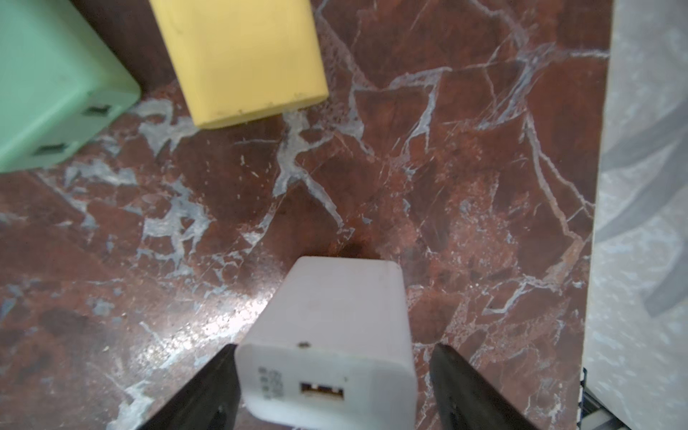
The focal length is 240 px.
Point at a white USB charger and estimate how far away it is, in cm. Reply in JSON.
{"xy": [327, 335], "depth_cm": 6.8}
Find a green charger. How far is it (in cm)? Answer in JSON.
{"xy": [48, 93], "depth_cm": 6.1}
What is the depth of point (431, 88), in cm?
10.6
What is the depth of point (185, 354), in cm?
11.7
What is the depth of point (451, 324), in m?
0.151
